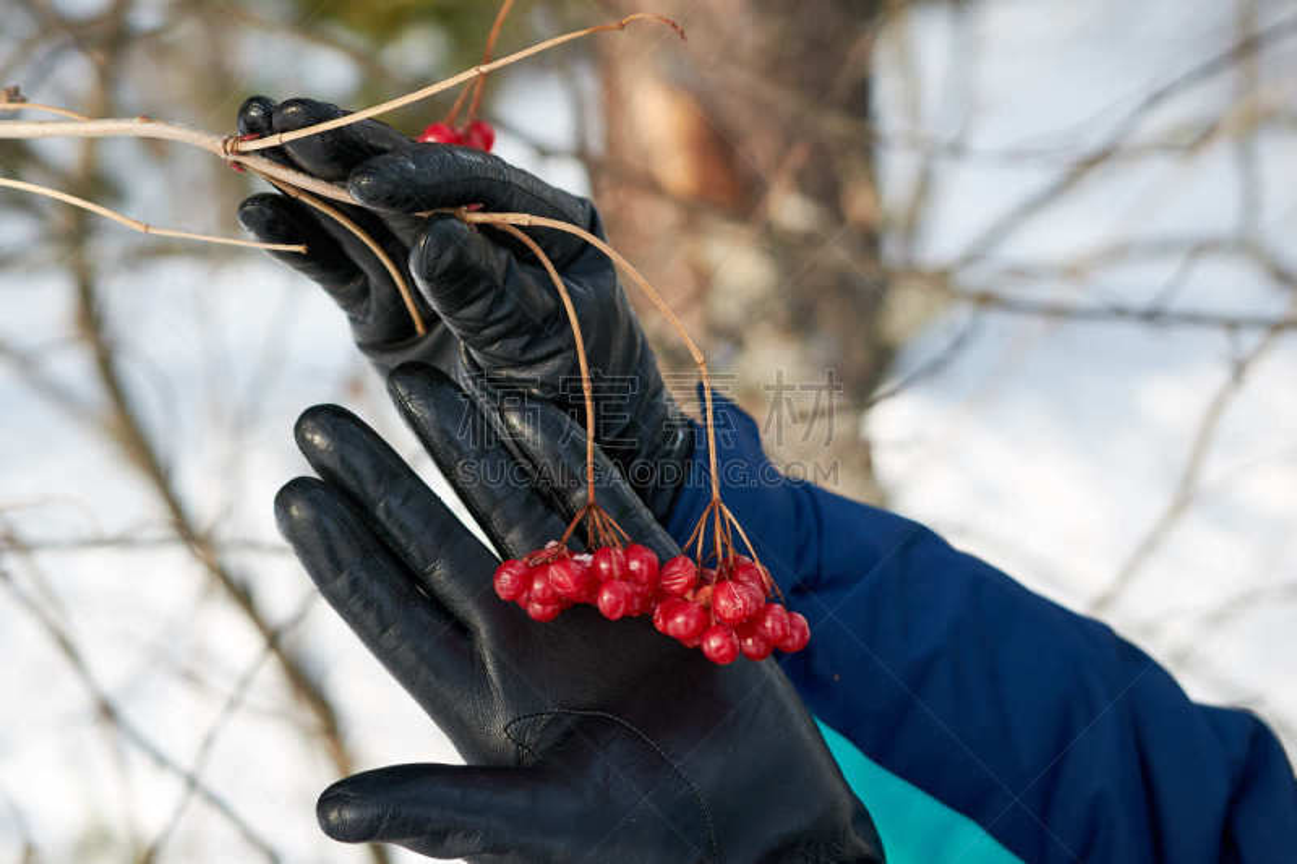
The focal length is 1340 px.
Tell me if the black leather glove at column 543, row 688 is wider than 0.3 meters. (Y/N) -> N
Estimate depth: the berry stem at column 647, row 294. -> about 0.354 meters
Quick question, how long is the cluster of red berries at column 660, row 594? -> about 0.095 meters
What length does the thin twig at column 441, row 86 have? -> about 0.116 meters
